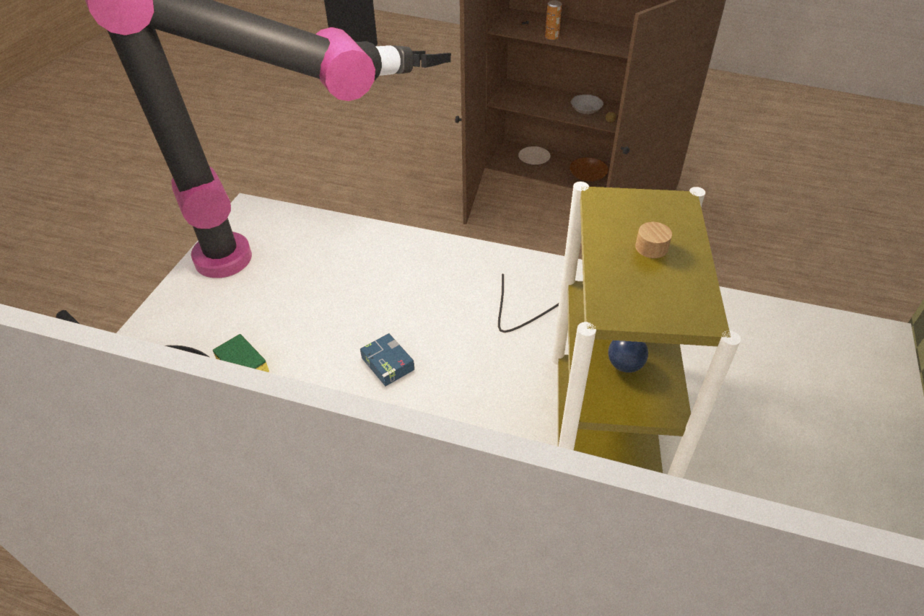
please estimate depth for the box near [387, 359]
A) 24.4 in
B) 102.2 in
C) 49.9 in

C) 49.9 in

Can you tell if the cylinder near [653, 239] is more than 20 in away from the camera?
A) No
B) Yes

B) Yes

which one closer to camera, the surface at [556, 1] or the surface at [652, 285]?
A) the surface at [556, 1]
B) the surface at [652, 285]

B) the surface at [652, 285]

